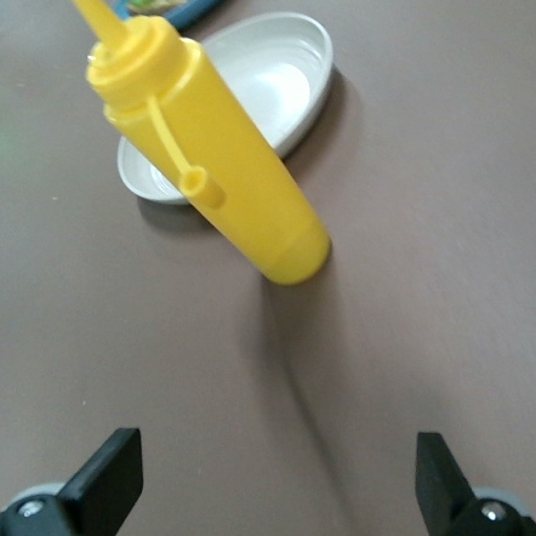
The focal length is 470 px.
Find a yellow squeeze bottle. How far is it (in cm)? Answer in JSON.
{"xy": [167, 98], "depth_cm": 17.6}
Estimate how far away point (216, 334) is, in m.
0.288
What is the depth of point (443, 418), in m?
0.208
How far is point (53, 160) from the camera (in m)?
0.496
